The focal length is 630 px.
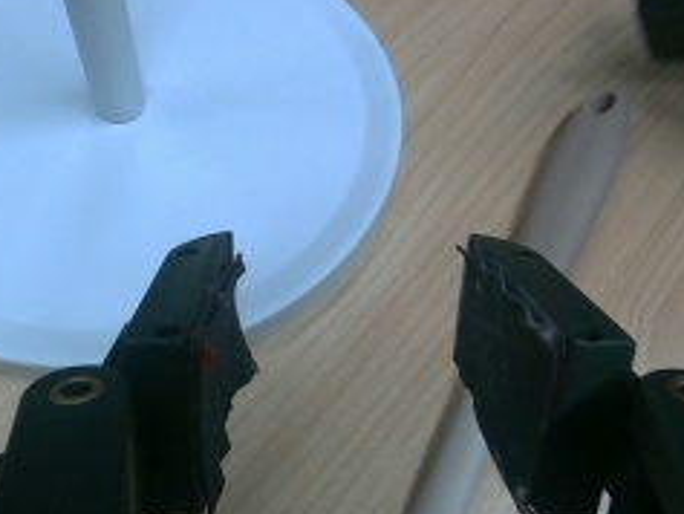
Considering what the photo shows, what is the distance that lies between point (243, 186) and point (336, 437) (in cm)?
9.1

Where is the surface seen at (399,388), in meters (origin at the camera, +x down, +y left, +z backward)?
(0.041, -0.018, -0.197)

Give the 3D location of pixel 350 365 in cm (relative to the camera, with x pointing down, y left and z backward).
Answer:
(3.4, -0.2, -20.0)

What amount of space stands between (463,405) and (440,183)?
86 millimetres

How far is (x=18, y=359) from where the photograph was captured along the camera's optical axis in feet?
0.579

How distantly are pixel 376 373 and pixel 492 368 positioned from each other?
108 mm

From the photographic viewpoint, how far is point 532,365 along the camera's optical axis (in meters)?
0.081

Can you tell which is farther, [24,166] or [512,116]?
[512,116]

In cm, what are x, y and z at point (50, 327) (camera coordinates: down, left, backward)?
(2.2, 8.9, -18.4)

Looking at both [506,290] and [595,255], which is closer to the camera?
[506,290]

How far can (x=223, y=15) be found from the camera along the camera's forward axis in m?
0.263

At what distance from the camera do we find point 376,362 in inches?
7.92

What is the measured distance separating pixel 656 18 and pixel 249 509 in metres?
0.220

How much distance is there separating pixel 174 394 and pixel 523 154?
207 mm

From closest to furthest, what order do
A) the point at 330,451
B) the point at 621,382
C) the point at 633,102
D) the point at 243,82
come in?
the point at 621,382, the point at 330,451, the point at 243,82, the point at 633,102

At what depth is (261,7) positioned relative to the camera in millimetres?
267

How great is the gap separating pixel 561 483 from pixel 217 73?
0.683 ft

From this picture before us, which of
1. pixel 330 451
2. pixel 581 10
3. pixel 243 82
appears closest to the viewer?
pixel 330 451

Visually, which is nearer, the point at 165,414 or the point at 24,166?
the point at 165,414

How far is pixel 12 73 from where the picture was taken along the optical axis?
23.6cm

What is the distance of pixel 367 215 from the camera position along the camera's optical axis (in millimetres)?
216

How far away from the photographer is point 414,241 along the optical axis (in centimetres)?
22.6

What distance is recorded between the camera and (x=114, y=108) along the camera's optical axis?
0.222 m
